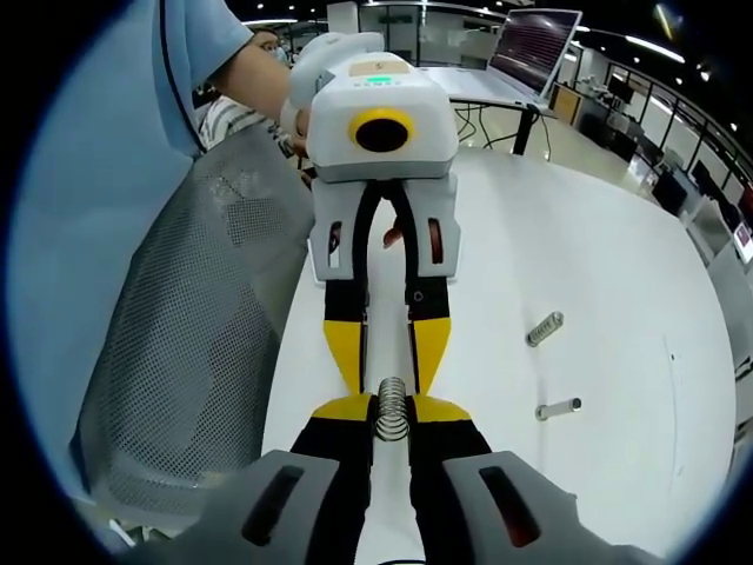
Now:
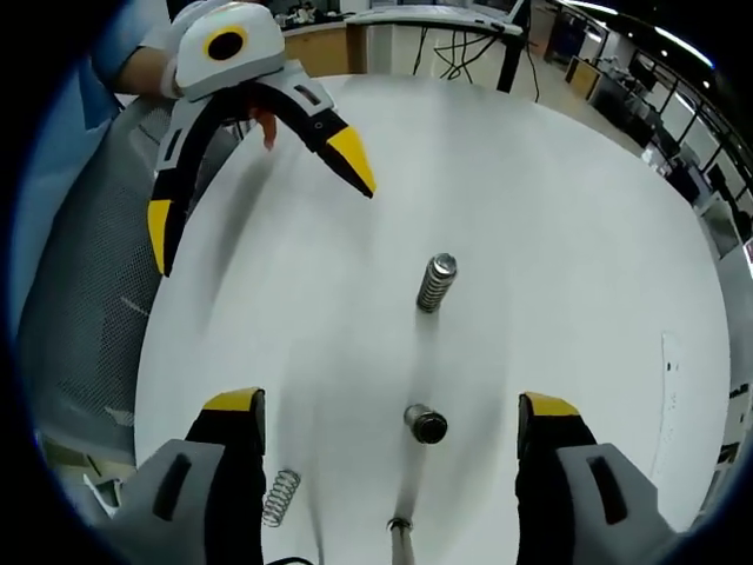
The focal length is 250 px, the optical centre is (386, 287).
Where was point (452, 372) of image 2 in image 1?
[552, 381]
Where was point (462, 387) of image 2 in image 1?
[559, 389]
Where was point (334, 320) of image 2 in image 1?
[481, 361]
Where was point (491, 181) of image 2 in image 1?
[545, 249]
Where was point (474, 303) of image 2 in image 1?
[555, 337]
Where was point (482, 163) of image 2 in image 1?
[536, 234]
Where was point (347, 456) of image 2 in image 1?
[504, 449]
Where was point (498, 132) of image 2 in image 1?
[537, 202]
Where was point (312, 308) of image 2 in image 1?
[463, 356]
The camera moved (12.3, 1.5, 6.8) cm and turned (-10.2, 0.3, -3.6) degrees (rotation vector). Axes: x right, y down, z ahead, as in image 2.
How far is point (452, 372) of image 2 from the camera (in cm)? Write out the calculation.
Same point in image 1: (552, 381)
Lens distortion: too large to triangulate
Depth by eye ≈ 15.2 cm
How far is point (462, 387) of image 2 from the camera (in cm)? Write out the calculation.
Same point in image 1: (559, 389)
Lens distortion: too large to triangulate
Depth by eye ≈ 14.7 cm
